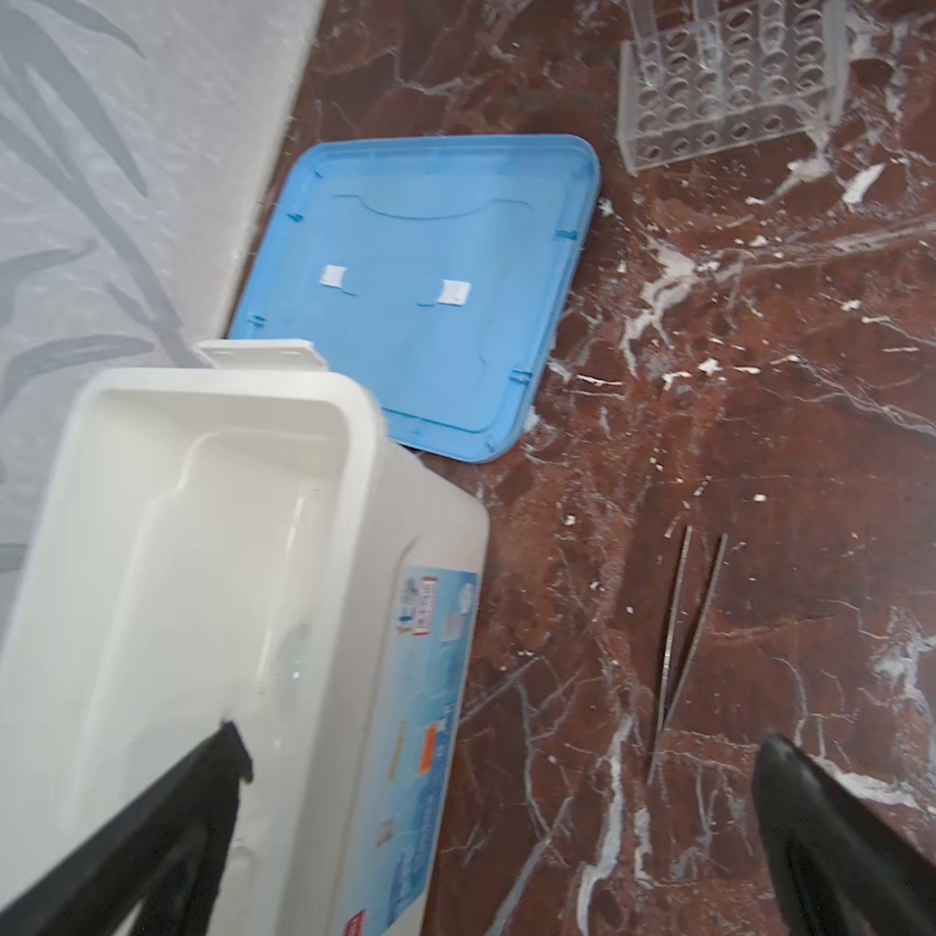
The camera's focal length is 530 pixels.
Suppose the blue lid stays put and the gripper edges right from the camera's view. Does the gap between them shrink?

no

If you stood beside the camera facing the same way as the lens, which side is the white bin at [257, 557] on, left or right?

left

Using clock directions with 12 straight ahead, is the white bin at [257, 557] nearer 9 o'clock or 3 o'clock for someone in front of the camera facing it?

3 o'clock

